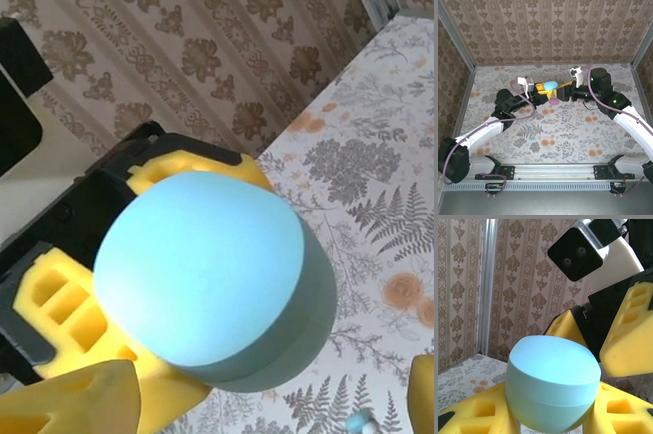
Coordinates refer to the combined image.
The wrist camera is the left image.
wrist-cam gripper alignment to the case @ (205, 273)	Left by 1 centimeter / up by 2 centimeters
